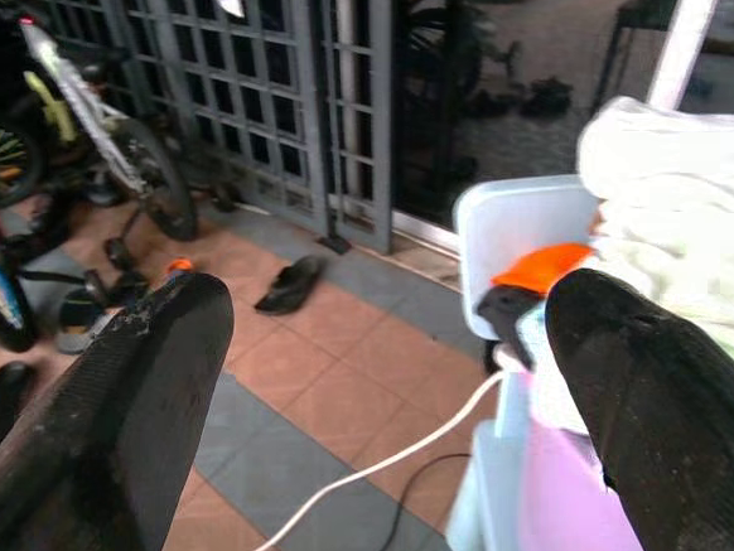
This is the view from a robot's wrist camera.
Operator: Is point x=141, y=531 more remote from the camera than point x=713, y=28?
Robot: No.
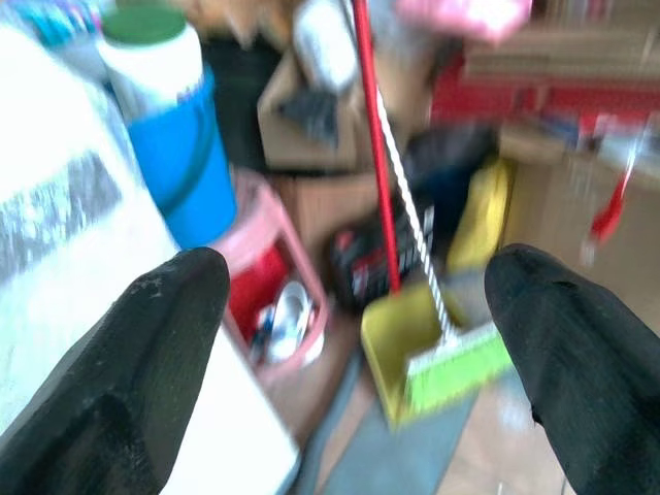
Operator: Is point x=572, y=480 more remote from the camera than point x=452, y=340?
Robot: No.
